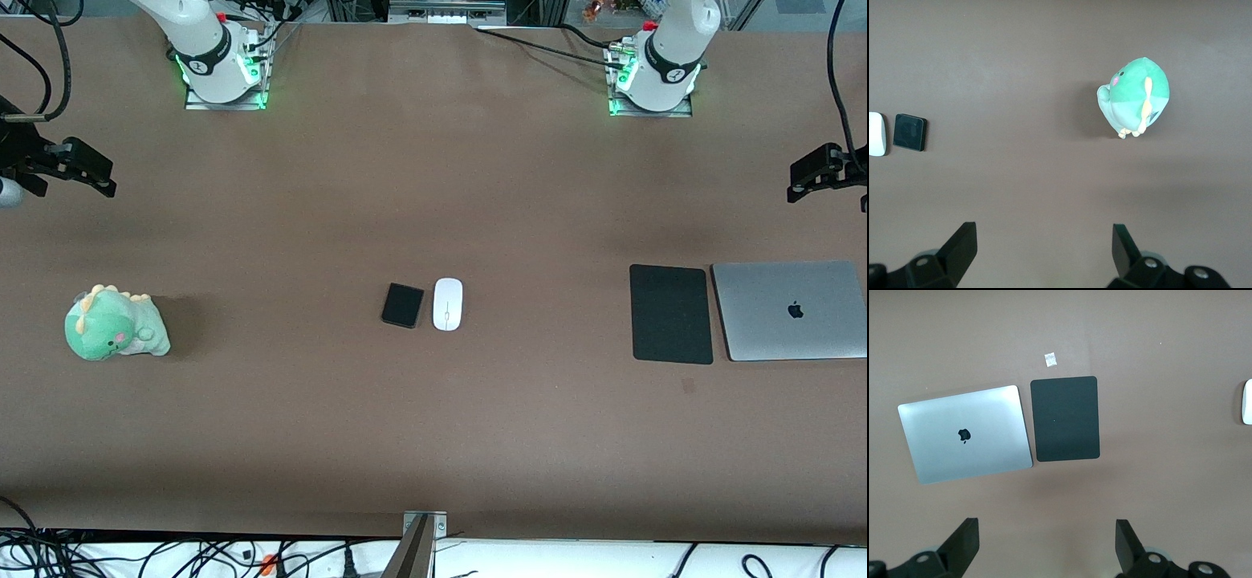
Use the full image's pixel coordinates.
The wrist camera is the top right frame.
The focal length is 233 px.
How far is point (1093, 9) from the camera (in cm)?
53.3
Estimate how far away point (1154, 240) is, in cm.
61.1
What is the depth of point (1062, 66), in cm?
55.5
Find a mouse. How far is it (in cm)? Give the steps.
Location: (875, 134)
Edge pixels: (877, 112), (877, 156)
Apparent size = 156 − 112 = 44 px
Physical size ≈ 11.3 cm
Distance from the camera = focal length × physical size / apparent size = 233 × 11.3 / 44 = 59.8 cm
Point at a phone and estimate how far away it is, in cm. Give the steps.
Location: (910, 132)
Edge pixels: (908, 148), (911, 115)
Apparent size = √((911 − 908)² + (148 − 115)²) = 33 px
Physical size ≈ 8.3 cm
Distance from the camera = focal length × physical size / apparent size = 233 × 8.3 / 33 = 58.6 cm
